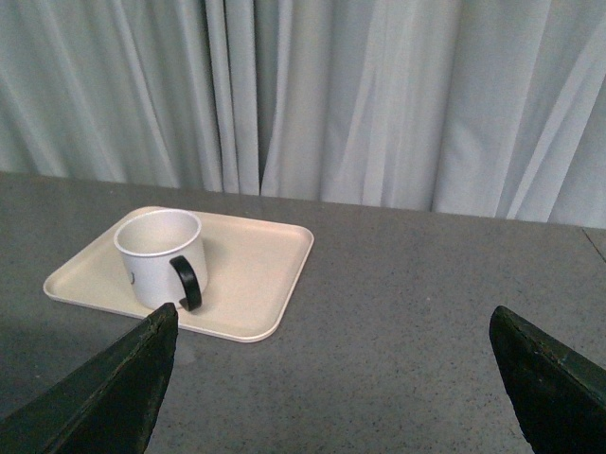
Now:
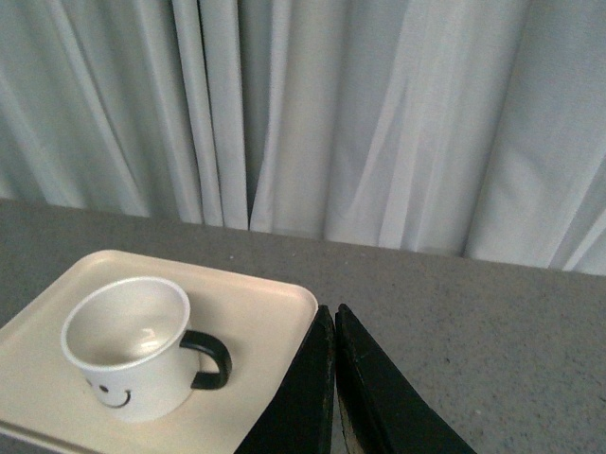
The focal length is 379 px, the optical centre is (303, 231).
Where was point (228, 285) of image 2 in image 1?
[246, 229]
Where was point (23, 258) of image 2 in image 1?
[84, 216]
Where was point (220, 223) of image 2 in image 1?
[236, 190]
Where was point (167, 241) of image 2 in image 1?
[195, 204]
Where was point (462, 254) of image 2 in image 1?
[430, 210]
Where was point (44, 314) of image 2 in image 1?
[108, 248]
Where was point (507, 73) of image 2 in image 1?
[449, 64]
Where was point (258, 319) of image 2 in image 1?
[270, 249]
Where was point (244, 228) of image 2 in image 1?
[256, 193]
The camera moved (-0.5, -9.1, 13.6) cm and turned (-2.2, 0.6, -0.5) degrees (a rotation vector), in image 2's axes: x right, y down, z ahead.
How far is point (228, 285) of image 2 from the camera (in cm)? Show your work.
Match in image 1: (246, 229)
Lens distortion: small
Corrected for the turn = (246, 229) rotated by (2.2, -0.6, 0.5) degrees = (242, 214)
Parallax in y = 214 - 285 = -71 px
Pixels from centre = 214 - 231 = -17 px
Depth = (focal length · move down - pixels from centre · move ahead) / parallax = (379 · (-9.1) - (-17) · 13.6) / (-71) = (-3448.9 - (-231.2)) / (-71) = -3217.7 / (-71) = 45.3 cm
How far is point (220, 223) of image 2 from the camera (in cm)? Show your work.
Match in image 1: (236, 190)
Lens distortion: small
Corrected for the turn = (236, 190) rotated by (2.2, -0.6, 0.5) degrees = (232, 175)
Parallax in y = 175 - 223 = -48 px
Pixels from centre = 175 - 231 = -56 px
Depth = (focal length · move down - pixels from centre · move ahead) / parallax = (379 · (-9.1) - (-56) · 13.6) / (-48) = (-3448.9 - (-761.6)) / (-48) = -2687.3 / (-48) = 56.0 cm
